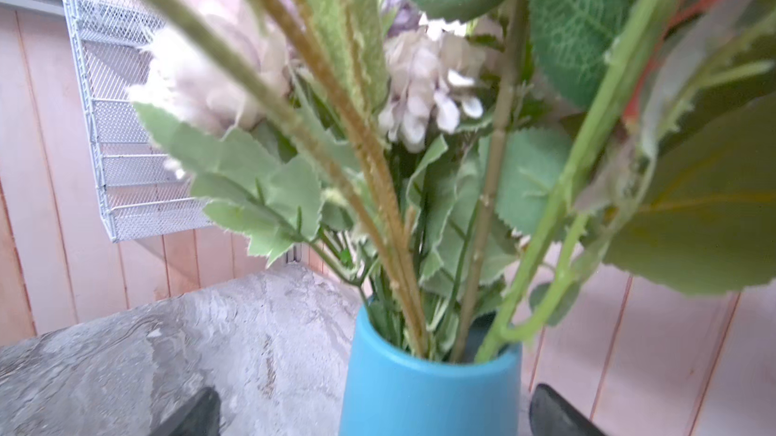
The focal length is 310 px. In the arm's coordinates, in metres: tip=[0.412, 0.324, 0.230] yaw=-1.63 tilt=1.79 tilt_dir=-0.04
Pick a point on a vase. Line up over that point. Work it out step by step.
Vase: at (426, 434)
Where the gripper would land: below the image
Error right in the image ≈ 0.022 m
Error up in the image ≈ 0.012 m
Image right, in the arm's axes = (cos(yaw), sin(yaw)) = (cos(-1.63), sin(-1.63)) = (-0.059, -0.998)
Image up, in the arm's axes = (-sin(yaw), cos(yaw)) = (0.998, -0.059)
Move = error right * image right + error up * image up = 0.022 * (-0.059, -0.998) + 0.012 * (0.998, -0.059) = (0.011, -0.023) m
Goal = tip + move = (0.412, 0.324) + (0.011, -0.023) = (0.423, 0.301) m
Length of the move = sqrt(0.011^2 + (-0.023)^2) = 0.025 m
Lined up before moving (within 0.02 m)? 0.025 >= 0.02, so no
